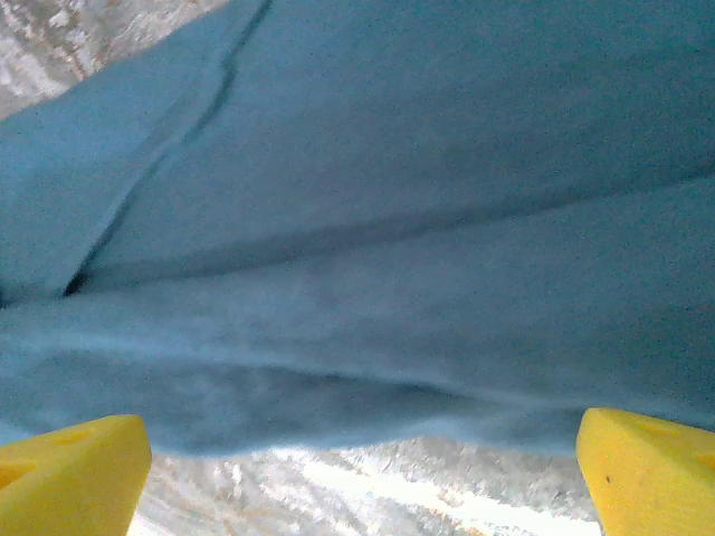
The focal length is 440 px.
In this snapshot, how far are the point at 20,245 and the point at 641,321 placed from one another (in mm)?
308

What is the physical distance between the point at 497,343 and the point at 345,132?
9.2 centimetres

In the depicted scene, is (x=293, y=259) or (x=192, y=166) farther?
(x=192, y=166)

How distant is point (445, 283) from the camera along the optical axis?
5.57 inches

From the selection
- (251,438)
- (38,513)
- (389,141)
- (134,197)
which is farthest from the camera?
(134,197)

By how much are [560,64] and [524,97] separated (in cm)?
1.3

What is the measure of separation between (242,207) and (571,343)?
135 millimetres

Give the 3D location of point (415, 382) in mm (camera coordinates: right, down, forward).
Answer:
(19, 40, 151)

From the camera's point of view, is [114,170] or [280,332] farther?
[114,170]

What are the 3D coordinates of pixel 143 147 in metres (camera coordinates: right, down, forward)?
(-0.103, -0.058, 0.208)

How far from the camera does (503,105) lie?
0.137 metres

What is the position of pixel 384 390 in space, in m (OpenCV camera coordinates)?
(0.009, 0.045, 0.160)

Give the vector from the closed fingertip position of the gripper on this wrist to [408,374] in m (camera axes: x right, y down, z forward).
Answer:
(0.016, 0.001, 0.056)

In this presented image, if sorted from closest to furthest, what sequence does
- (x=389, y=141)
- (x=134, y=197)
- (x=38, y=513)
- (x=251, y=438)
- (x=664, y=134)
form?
(x=38, y=513) < (x=664, y=134) < (x=389, y=141) < (x=251, y=438) < (x=134, y=197)

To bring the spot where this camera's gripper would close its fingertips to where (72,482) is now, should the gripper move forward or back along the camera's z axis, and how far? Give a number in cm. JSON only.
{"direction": "back", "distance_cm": 2.2}

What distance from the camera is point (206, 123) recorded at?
0.628 ft

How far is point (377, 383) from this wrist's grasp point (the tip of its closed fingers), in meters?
0.069

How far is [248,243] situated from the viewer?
7.30 inches

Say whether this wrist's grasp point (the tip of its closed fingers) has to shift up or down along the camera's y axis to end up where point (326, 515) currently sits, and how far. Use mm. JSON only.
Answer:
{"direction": "down", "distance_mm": 68}

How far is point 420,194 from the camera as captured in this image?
0.151 m

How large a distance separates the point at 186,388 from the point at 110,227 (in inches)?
3.70

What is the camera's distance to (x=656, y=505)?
0.071 meters

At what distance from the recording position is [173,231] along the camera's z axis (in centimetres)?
20.4

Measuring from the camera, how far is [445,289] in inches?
5.57

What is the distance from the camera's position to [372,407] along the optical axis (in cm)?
15.9

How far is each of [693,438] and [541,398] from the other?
0.188 feet

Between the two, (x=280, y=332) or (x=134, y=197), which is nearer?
(x=280, y=332)
